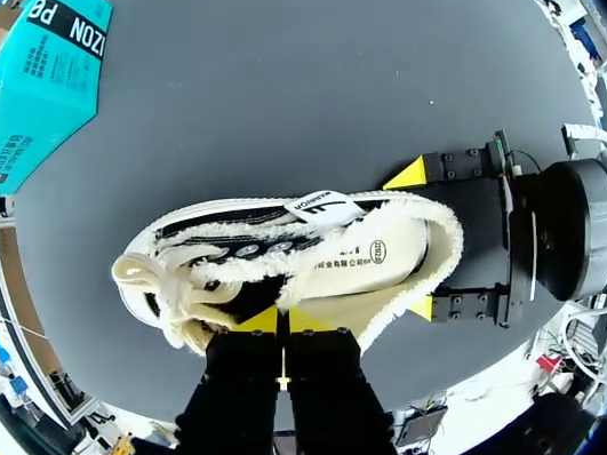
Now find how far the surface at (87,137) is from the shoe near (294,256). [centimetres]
Just about 28.7 centimetres.
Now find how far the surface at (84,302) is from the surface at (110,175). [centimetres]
Just about 17.9 centimetres.
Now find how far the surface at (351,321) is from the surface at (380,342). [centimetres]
Just about 9.8 centimetres.
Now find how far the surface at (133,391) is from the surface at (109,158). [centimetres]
Just about 31.5 centimetres.
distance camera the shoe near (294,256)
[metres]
Its depth is about 0.107 metres.
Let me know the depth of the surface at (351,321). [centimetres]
It's 12.6 centimetres away.
